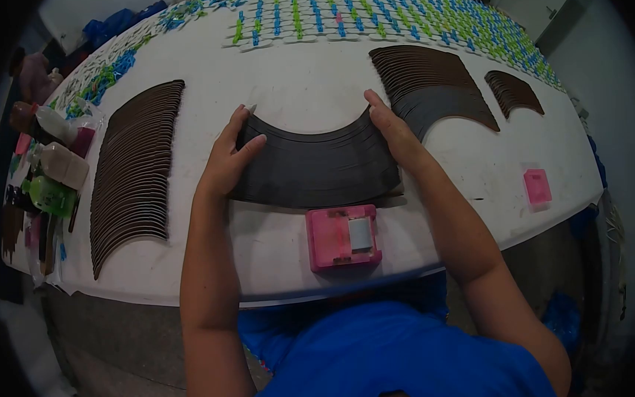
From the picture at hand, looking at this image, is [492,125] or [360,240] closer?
[360,240]

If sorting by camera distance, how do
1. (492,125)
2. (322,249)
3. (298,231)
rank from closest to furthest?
(322,249) → (298,231) → (492,125)

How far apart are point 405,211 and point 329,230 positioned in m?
0.147

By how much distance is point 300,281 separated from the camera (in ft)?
1.145

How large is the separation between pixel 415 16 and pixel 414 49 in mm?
241

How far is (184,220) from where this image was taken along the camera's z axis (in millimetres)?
374

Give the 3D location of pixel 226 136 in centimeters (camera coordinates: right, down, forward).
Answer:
(-14.6, -9.9, 33.3)

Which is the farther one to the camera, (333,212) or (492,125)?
(492,125)

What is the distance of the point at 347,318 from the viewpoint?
14.33 inches

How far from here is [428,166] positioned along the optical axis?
332mm

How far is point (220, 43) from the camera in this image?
1.599ft

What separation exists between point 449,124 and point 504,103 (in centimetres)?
26.7

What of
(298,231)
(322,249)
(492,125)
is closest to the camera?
(322,249)

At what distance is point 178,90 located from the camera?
0.436 meters

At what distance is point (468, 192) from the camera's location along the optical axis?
0.395 meters

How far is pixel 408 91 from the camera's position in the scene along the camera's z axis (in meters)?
0.433

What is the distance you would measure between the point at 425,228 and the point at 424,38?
56.6 centimetres

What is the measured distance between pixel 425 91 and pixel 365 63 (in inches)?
6.22

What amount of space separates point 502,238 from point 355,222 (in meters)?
0.348

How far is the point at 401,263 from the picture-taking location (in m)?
0.357

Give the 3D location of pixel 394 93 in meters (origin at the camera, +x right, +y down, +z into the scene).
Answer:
(0.165, -0.230, 0.435)

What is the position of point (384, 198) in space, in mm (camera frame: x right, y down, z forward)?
(115, 0, 381)
